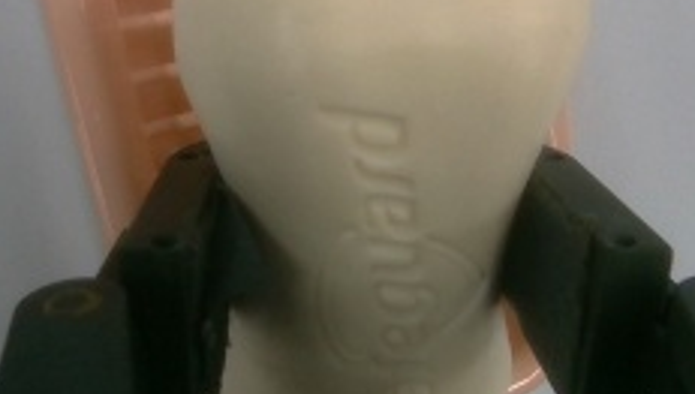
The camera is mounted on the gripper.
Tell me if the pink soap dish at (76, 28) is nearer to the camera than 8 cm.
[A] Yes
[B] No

[B]

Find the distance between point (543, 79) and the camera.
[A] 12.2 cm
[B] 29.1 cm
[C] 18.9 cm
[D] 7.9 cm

[D]

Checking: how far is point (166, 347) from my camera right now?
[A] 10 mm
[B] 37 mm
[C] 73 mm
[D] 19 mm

[C]

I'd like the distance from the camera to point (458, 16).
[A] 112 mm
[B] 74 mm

[B]

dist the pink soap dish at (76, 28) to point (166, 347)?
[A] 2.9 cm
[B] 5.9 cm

[B]

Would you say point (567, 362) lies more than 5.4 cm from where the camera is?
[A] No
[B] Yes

[B]

